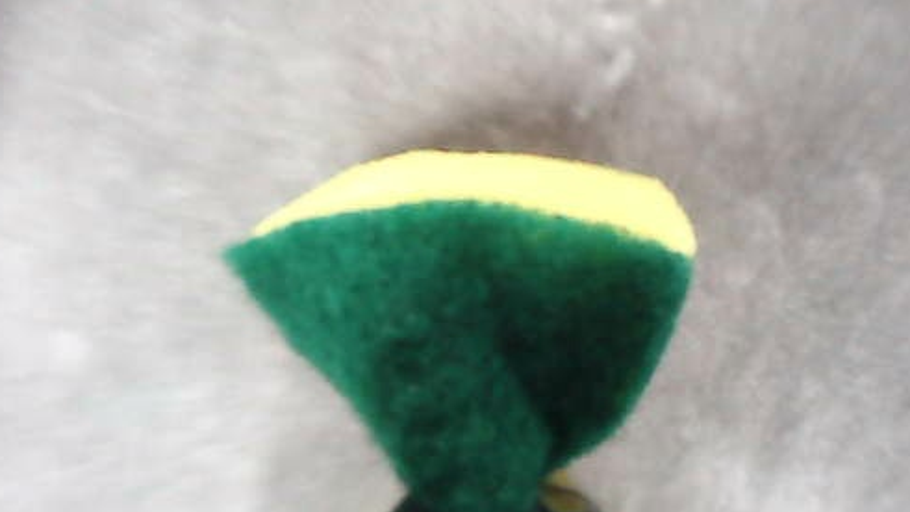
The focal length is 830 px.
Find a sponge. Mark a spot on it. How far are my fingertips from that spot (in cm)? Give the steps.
Where the fingertips would meet: at (492, 466), depth ≈ 13.4 cm
Sponge: at (488, 299), depth ≈ 10.4 cm
Forward = object depth - fingertip depth = 10.4 - 13.4 = -3.0 cm
Right of the fingertips ≈ 0.0 cm
Down from the fingertips ≈ -2.7 cm
Distance = sqrt(forward^2 + right^2 + down^2) = sqrt((-3.0)^2 + 0.0^2 + (-2.7)^2) = 4.0 cm
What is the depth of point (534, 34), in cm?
12.9
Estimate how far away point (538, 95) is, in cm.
13.0
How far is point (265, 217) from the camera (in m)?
0.142
